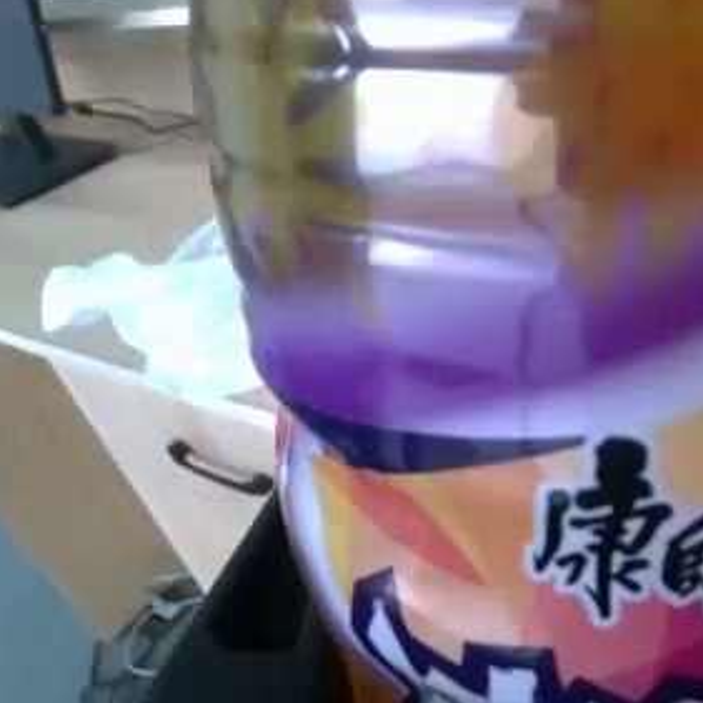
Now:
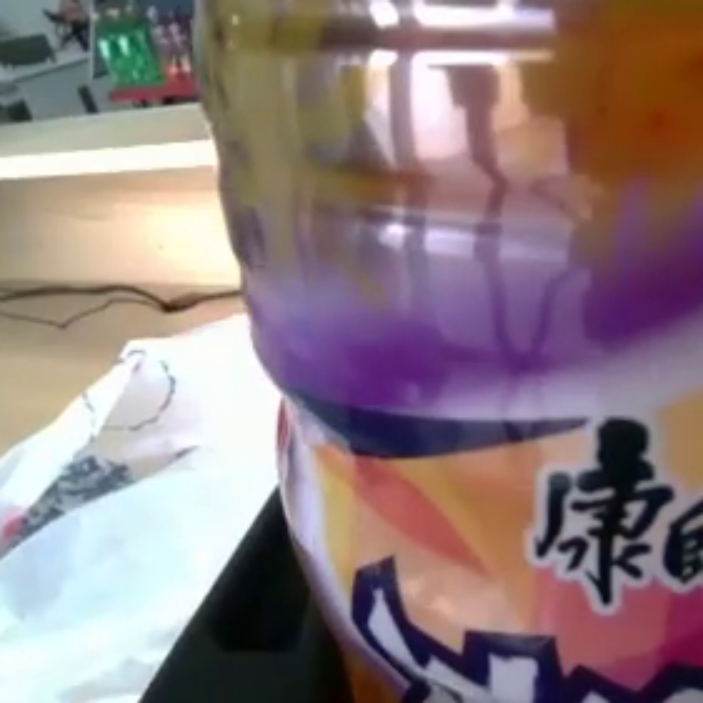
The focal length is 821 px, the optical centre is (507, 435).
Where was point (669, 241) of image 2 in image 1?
moved
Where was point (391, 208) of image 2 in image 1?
moved
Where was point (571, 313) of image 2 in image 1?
moved
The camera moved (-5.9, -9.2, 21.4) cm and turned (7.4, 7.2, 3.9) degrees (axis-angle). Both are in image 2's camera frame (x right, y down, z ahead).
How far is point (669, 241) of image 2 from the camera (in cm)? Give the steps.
Match in image 1: it moved, so can't triangulate
Depth by eye ~ 5.1 cm
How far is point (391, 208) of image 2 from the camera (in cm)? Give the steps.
Match in image 1: it moved, so can't triangulate
Depth by eye ~ 5.4 cm
